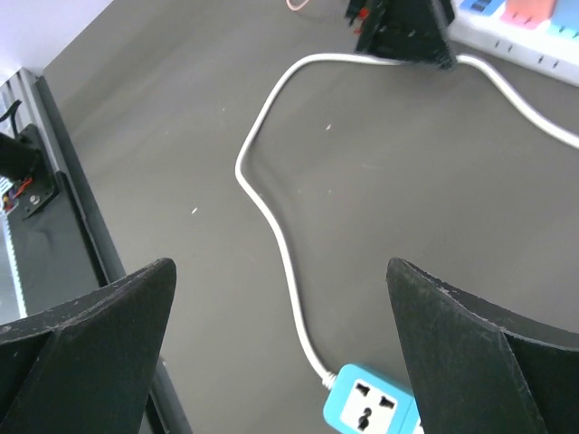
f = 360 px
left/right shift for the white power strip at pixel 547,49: 23 centimeters to the right
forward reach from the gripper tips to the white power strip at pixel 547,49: 23 centimeters
